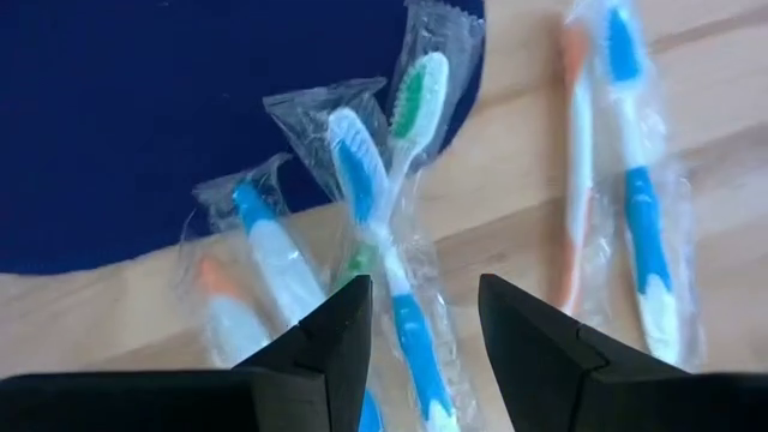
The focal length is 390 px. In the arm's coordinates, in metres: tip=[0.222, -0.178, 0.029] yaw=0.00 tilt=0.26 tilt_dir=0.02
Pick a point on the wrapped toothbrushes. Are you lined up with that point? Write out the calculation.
Wrapped toothbrushes: pixel (396, 276)
Going straight down, the gripper lands at: (402, 257)
Error right in the picture ≈ -0.002 m
Error up in the picture ≈ -0.006 m
Picture right, in the arm's axes = (cos(yaw), sin(yaw)) = (cos(0.00), sin(0.00)) = (1.000, 0.000)
Picture up, in the arm's axes = (-sin(yaw), cos(yaw)) = (0.000, 1.000)
Move = error right × picture right + error up × picture up = -0.002 × (1.000, 0.000) + (-0.006) × (0.000, 1.000) = (-0.002, -0.006) m
Goal = tip + move = (0.222, -0.178) + (-0.002, -0.006) = (0.220, -0.184) m
Length of the move = √((-0.002)² + (-0.006)²) = 0.006 m
Lined up (within 0.02 m)? 0.006 < 0.02, so yes
